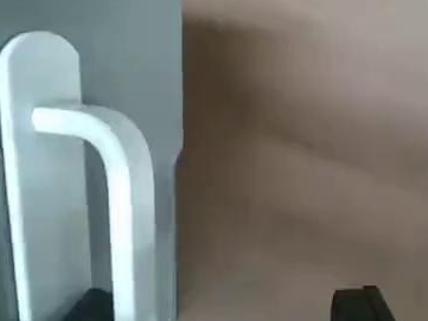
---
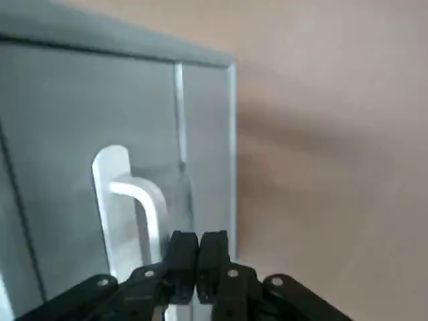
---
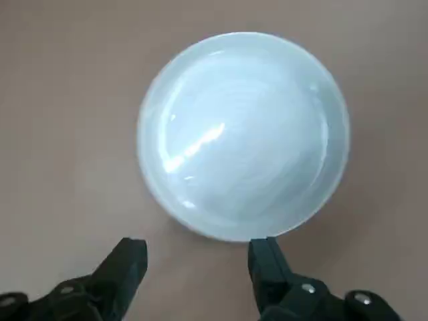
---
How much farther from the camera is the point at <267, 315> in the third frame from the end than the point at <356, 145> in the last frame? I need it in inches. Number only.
6.8

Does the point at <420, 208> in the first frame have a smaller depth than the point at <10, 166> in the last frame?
No.

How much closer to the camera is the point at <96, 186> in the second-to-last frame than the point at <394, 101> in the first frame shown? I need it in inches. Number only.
7.2

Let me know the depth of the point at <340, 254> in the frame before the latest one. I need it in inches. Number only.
15.3

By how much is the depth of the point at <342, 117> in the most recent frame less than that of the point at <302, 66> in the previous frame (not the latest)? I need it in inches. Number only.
4.1

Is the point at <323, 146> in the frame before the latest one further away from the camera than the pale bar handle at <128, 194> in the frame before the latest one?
Yes.

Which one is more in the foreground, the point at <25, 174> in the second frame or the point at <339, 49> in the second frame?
point at <25, 174> in the second frame

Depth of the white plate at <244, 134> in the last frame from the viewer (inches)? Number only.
9.8

